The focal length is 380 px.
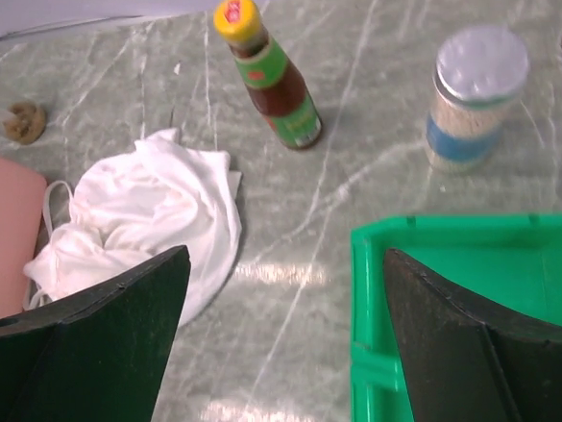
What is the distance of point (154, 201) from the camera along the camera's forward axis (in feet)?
1.51

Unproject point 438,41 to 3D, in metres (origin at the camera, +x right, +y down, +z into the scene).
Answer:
(0.177, -0.190, 0.412)

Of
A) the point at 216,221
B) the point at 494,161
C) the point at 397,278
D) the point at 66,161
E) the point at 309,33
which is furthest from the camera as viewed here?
the point at 66,161

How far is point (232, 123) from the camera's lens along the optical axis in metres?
0.47

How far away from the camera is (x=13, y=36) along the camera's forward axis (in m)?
0.66

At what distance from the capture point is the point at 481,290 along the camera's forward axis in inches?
13.36

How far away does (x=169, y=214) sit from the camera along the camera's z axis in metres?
0.43

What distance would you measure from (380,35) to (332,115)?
0.376 ft

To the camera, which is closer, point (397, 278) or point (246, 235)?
point (397, 278)

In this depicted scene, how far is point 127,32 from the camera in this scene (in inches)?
22.39

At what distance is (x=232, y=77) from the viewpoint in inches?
19.19

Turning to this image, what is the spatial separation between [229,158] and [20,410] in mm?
392

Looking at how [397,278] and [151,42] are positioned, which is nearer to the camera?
[397,278]

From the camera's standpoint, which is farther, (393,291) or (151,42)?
(151,42)

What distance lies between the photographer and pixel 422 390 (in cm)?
9.7

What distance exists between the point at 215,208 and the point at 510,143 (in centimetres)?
31.4

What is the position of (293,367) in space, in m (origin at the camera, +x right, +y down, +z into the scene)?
(0.013, 0.157, 0.377)

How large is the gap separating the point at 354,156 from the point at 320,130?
52mm

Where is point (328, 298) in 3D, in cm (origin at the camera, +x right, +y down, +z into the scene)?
(4.8, 8.9, 38.3)

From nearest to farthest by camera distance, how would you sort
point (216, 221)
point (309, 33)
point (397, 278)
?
point (397, 278), point (216, 221), point (309, 33)

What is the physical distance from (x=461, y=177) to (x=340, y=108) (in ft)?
0.50

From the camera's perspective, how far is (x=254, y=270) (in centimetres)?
41.5

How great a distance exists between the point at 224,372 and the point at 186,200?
191mm
